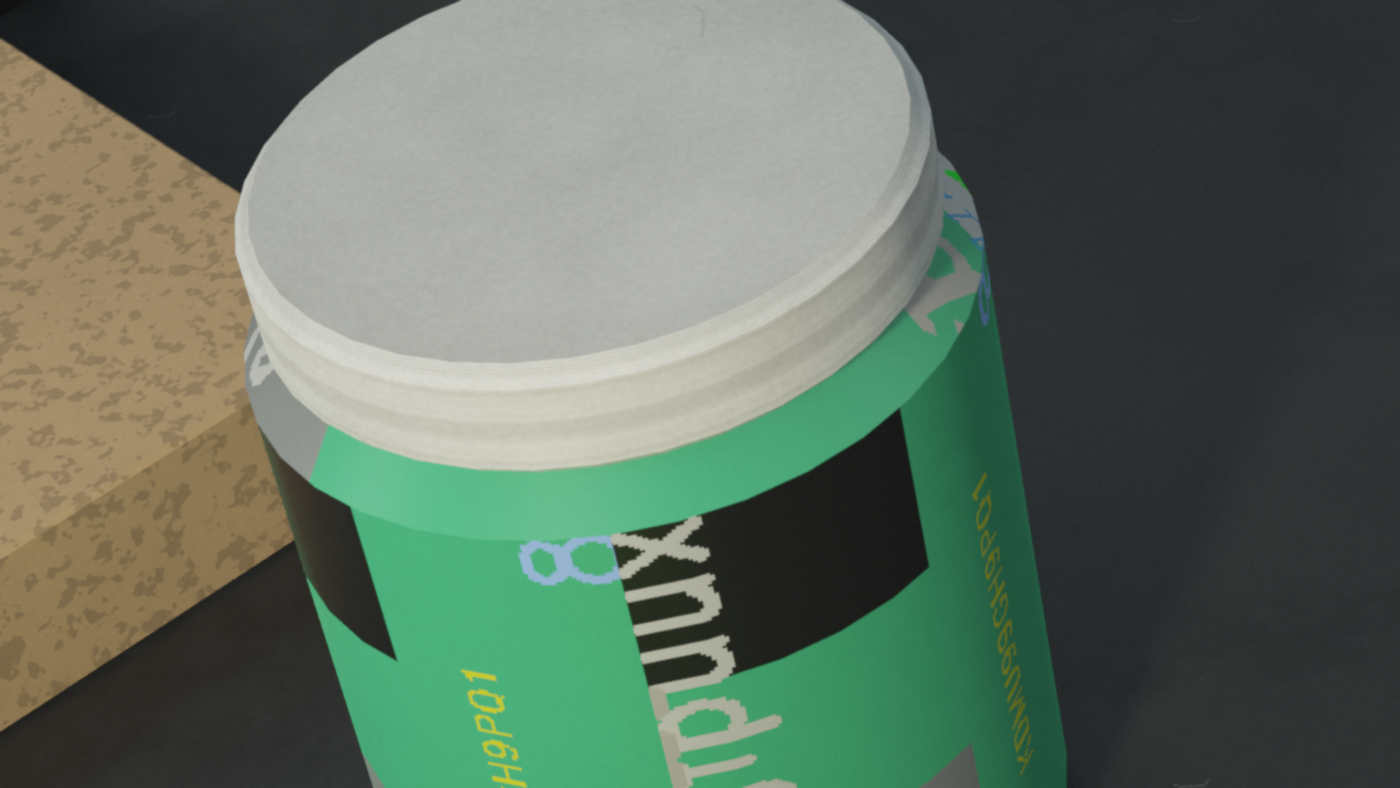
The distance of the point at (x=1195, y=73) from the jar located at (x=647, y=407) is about 9 inches.
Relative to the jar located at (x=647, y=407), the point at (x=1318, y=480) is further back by 5 inches.
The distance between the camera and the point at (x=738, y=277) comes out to 16 inches.
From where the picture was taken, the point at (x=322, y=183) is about 17 inches away.
